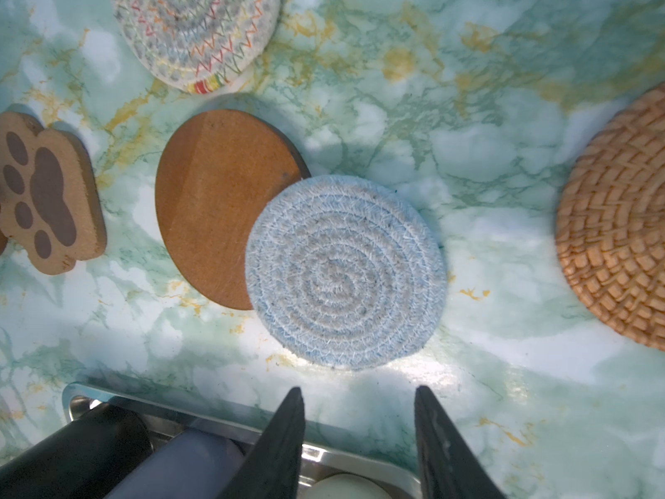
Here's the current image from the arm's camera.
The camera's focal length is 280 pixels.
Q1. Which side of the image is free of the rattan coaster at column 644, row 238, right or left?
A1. left

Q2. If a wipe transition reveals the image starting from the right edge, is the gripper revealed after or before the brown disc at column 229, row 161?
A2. before

